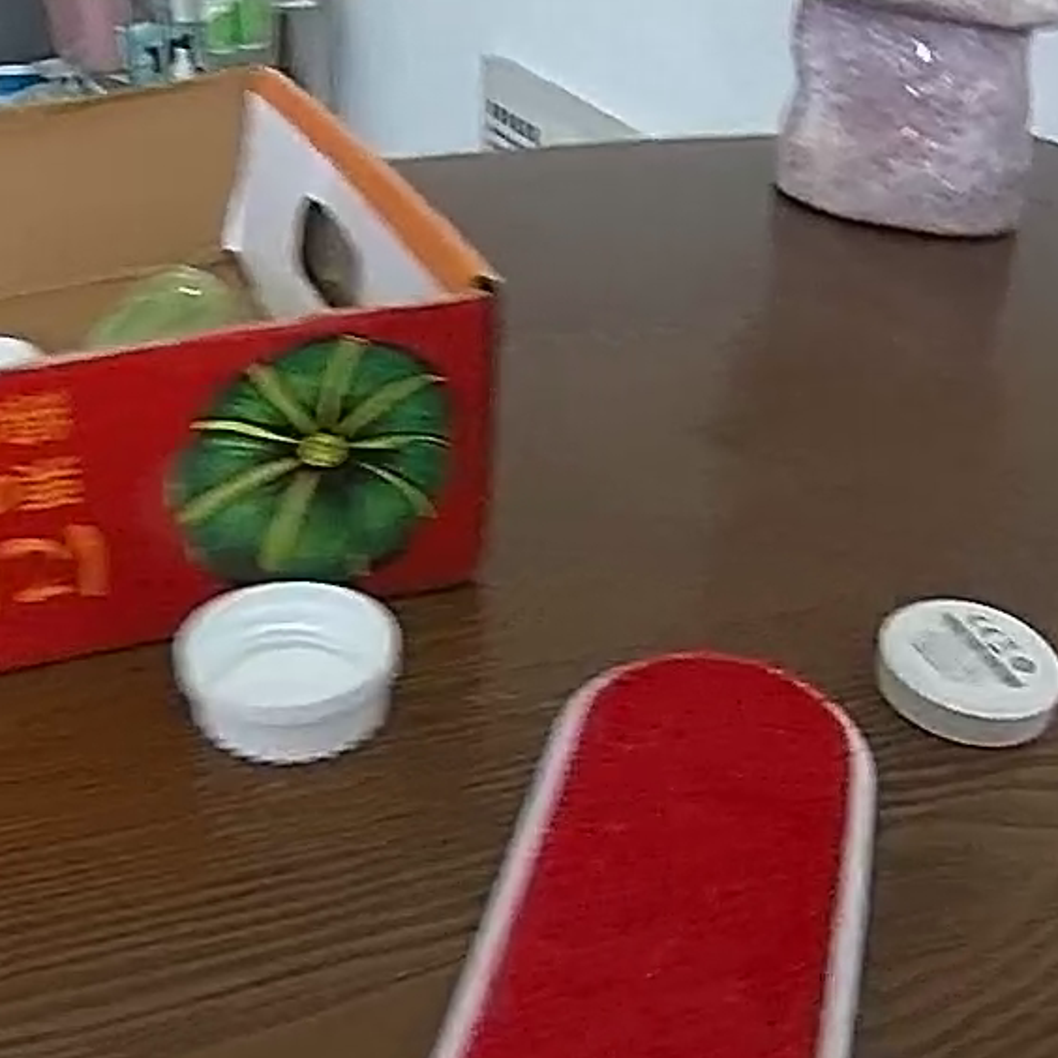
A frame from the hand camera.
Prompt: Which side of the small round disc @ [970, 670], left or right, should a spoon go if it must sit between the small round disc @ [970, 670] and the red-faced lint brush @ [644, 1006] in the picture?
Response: Left

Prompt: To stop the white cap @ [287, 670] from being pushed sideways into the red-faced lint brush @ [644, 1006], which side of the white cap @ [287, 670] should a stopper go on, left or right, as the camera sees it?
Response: Right

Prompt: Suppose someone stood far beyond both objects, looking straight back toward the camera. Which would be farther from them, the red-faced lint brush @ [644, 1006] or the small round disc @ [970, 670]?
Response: The red-faced lint brush

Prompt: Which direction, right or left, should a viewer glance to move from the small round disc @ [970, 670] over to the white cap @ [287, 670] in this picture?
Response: Left

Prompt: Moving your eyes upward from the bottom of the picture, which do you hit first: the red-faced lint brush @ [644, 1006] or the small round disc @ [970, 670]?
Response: The red-faced lint brush

